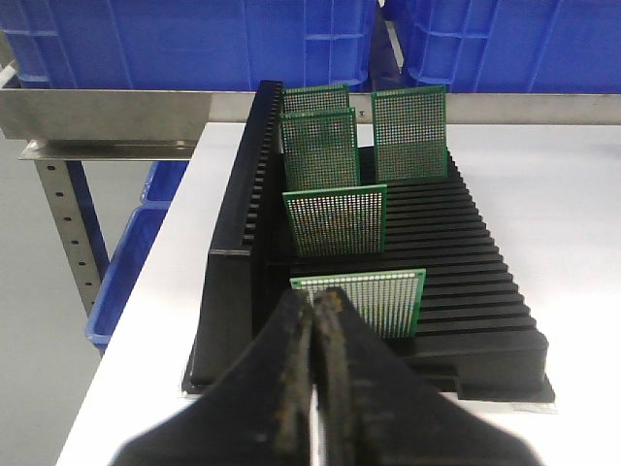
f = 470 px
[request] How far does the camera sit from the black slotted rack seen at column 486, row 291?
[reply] Approximately 28.9 centimeters.
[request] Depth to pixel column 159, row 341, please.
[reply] Somewhere near 29.8 centimeters.
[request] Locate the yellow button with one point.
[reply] I don't see the yellow button anywhere in the frame.
